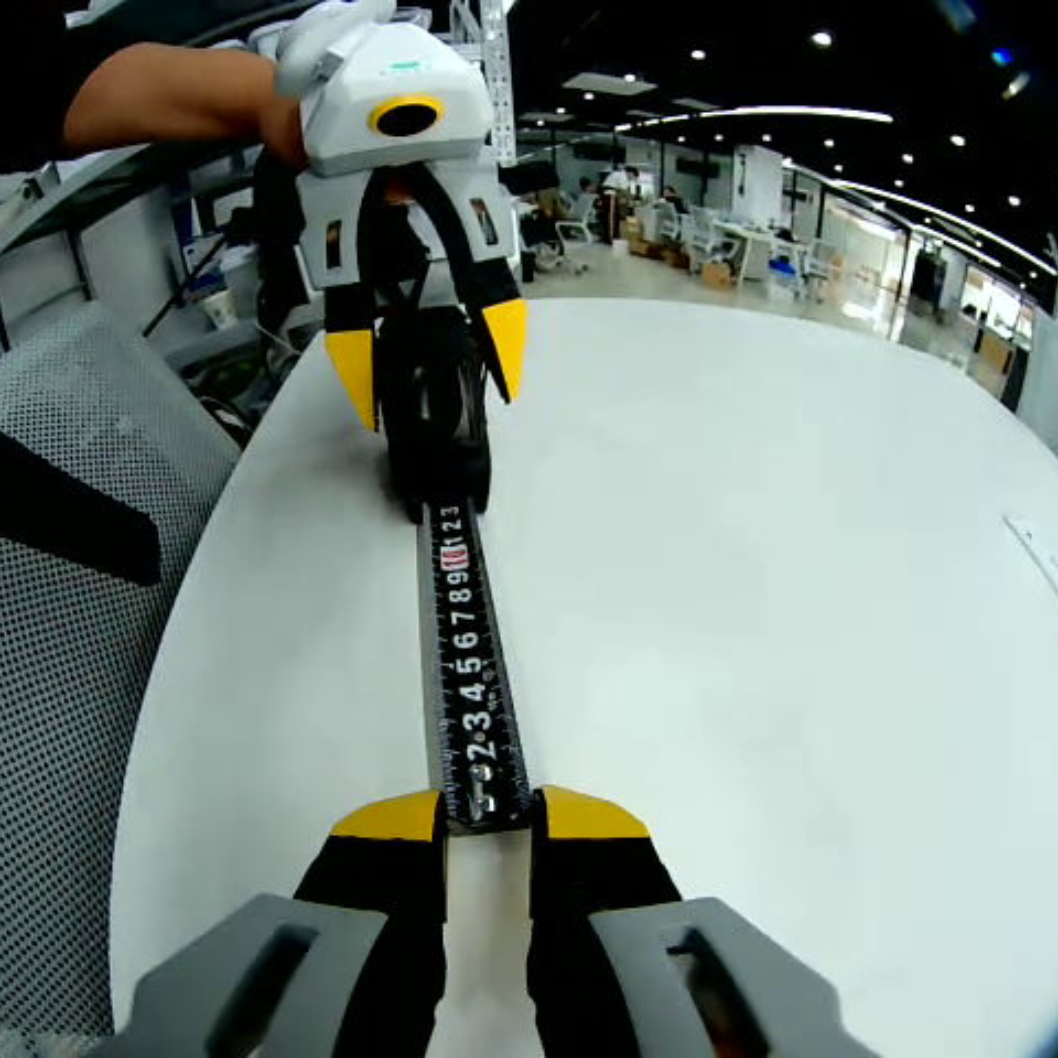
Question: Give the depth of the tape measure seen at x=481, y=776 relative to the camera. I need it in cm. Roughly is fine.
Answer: approx. 12 cm

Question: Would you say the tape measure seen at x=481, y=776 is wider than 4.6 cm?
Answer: no

